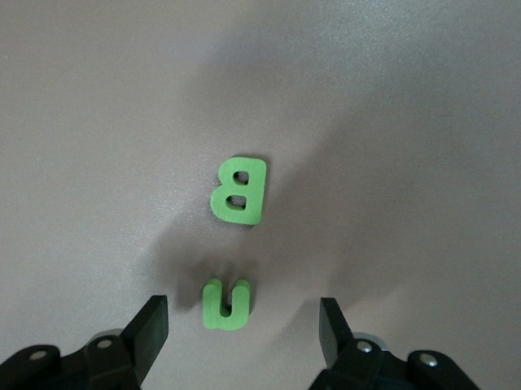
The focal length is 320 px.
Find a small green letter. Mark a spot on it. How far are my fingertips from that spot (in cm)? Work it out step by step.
Where the fingertips would meet: at (243, 317), depth: about 16.4 cm
Small green letter: at (248, 214), depth: about 15.0 cm
Ahead = object depth - fingertip depth = 15.0 - 16.4 = -1.4 cm
Right of the fingertips: about 0.4 cm
Down from the fingertips: about -5.4 cm
Distance = sqrt(ahead^2 + right^2 + down^2) = sqrt((-1.4)^2 + 0.4^2 + (-5.4)^2) = 5.6 cm
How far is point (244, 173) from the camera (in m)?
0.152
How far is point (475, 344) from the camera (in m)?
0.162
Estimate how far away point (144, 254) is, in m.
0.162
